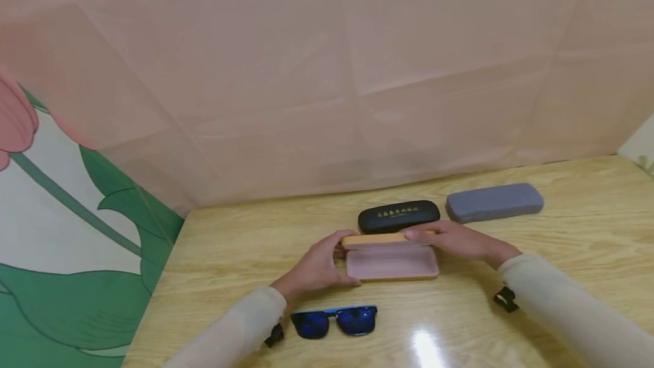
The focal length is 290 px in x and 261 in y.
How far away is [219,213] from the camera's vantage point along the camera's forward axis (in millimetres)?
739

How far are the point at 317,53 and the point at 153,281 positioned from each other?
0.582 m

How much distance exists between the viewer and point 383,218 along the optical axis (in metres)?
0.587

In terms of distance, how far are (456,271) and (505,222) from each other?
15.0 centimetres

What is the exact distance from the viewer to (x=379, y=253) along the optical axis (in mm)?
553

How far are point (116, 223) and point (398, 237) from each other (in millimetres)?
515

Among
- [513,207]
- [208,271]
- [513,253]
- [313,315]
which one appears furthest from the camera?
[208,271]

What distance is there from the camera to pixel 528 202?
1.800 feet

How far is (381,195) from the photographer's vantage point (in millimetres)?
677

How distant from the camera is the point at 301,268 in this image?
1.577 ft

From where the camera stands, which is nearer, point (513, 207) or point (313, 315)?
point (313, 315)

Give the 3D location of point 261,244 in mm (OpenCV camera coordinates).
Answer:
(-143, 147, 633)

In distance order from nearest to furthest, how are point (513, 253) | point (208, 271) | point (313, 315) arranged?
point (513, 253), point (313, 315), point (208, 271)

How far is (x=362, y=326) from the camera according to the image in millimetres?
464

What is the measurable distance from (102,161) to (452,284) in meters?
0.687

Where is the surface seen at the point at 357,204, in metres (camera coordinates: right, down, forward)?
(0.069, 0.052, 0.672)

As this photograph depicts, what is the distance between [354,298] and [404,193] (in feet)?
0.931

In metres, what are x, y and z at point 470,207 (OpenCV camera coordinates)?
(0.268, 0.050, 0.558)

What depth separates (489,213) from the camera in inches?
21.71

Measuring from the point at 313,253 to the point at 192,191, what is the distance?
36.2cm

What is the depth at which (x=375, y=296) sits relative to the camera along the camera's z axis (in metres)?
0.501

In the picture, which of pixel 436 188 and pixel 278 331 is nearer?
pixel 278 331

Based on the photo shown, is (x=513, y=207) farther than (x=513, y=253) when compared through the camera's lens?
Yes
